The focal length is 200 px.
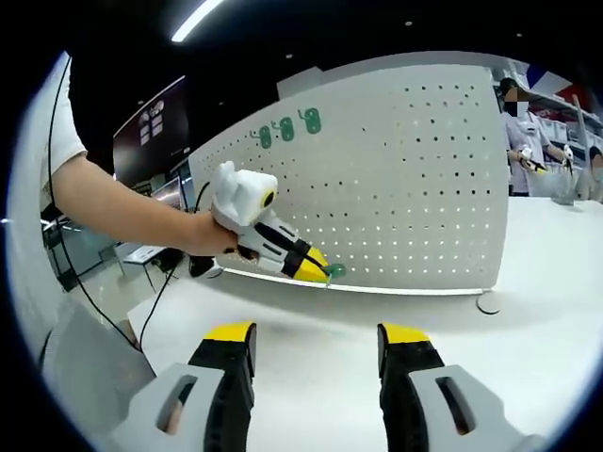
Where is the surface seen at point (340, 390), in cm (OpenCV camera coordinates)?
(3.3, 18.6, 17.8)

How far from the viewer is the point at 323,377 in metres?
0.20

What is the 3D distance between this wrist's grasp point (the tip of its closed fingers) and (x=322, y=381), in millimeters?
146

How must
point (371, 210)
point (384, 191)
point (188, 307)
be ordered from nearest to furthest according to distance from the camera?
point (384, 191) → point (371, 210) → point (188, 307)

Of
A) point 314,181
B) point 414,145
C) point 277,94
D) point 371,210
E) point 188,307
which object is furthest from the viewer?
point 277,94

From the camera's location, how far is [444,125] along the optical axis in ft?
0.66

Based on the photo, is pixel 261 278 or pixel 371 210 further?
pixel 261 278

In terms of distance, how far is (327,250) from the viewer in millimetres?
367

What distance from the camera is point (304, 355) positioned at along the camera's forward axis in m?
0.24

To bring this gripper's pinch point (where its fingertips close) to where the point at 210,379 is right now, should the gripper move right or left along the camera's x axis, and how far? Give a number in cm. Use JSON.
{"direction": "left", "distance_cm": 4.6}

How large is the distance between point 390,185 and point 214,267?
592 millimetres

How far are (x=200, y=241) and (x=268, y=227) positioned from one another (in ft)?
0.32

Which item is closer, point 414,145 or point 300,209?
point 414,145

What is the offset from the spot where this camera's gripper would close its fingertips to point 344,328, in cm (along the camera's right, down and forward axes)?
(3.8, 9.5, 15.5)

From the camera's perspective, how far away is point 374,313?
29.8 cm

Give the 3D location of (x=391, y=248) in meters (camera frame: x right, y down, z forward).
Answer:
(0.128, 0.027, 0.306)

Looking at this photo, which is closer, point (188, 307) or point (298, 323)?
point (298, 323)

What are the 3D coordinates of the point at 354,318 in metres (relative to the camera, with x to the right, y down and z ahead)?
(0.068, 0.141, 0.297)

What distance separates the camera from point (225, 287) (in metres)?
0.48

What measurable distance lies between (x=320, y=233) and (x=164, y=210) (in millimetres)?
261

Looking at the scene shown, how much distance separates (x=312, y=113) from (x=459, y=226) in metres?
0.29

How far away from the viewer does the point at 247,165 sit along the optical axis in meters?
0.38

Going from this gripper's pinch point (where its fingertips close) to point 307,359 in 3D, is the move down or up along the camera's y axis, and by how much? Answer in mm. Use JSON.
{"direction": "down", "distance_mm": 121}

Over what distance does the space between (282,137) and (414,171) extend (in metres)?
0.23

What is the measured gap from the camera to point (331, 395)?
172 millimetres

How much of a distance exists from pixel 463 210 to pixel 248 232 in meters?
0.30

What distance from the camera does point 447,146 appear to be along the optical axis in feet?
0.69
